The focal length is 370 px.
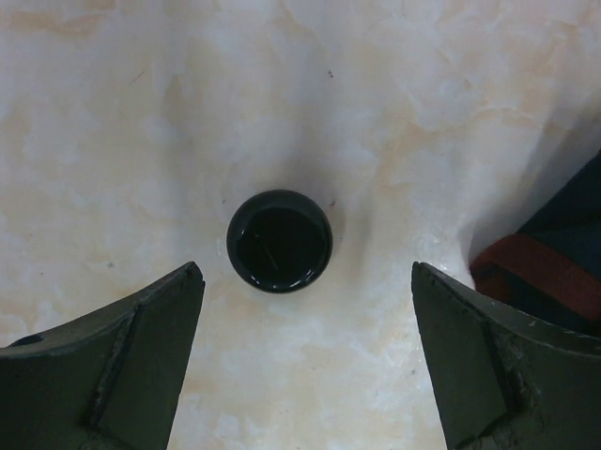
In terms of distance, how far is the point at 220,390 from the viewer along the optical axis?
201mm

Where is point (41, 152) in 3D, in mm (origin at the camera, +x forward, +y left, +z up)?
(175, 127, 35)

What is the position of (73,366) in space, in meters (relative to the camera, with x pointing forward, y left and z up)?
(0.068, 0.043, -0.026)

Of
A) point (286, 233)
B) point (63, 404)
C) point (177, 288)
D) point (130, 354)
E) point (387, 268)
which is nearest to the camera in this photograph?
point (63, 404)

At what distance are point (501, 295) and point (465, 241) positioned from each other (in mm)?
33

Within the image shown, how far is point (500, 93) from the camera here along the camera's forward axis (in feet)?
0.556

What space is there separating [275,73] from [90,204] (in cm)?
11.1

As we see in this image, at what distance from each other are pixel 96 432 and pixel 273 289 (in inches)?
3.87

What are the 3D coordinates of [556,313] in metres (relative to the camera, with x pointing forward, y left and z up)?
(0.167, -0.116, -0.041)

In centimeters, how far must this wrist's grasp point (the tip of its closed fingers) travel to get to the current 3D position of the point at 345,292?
4.7

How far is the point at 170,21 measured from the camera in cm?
16.4

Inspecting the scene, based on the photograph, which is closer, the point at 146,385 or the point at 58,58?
the point at 146,385

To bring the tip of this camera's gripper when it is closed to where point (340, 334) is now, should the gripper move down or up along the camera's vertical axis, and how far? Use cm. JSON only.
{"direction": "down", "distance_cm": 3.8}

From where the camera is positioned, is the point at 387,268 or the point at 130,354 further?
the point at 387,268

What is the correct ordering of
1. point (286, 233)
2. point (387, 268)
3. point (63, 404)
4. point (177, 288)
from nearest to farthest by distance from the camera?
point (63, 404)
point (177, 288)
point (286, 233)
point (387, 268)

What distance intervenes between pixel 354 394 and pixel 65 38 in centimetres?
22.7

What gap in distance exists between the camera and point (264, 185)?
17.8 cm

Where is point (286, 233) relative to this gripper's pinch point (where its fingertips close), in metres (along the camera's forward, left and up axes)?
(0.014, 0.009, 0.015)

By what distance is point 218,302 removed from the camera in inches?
7.50

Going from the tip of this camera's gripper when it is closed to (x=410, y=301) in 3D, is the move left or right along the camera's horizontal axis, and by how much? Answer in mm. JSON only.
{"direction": "right", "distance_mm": 54}

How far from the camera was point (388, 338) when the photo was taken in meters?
0.195

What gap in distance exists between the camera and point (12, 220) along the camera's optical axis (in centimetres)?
18.2

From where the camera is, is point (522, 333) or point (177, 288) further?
point (177, 288)

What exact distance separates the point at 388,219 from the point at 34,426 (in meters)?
0.153

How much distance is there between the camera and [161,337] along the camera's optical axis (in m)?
0.108

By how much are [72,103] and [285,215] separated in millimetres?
114

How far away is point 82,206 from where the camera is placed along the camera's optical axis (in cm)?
18.1
